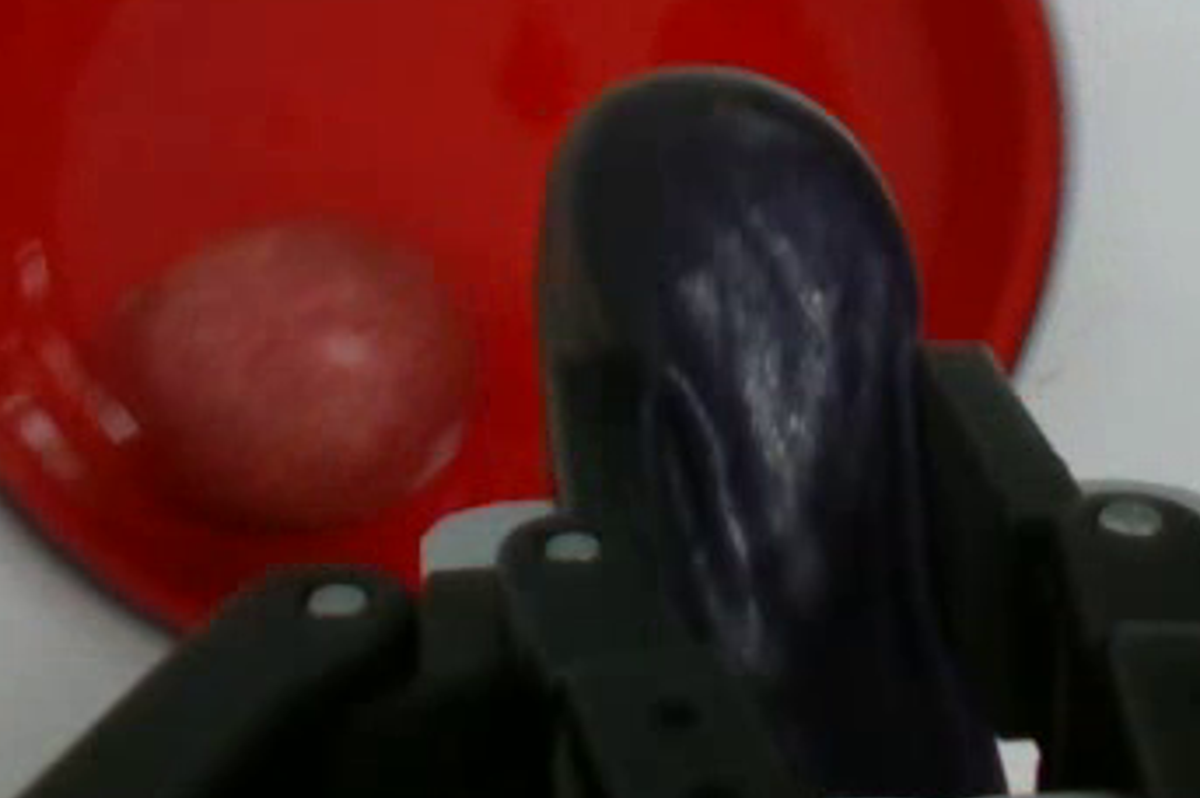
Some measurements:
- the reddish ball at pixel x=299, y=365 physical width: 6.3 cm.
- depth to the reddish ball at pixel x=299, y=365: 38.5 cm.
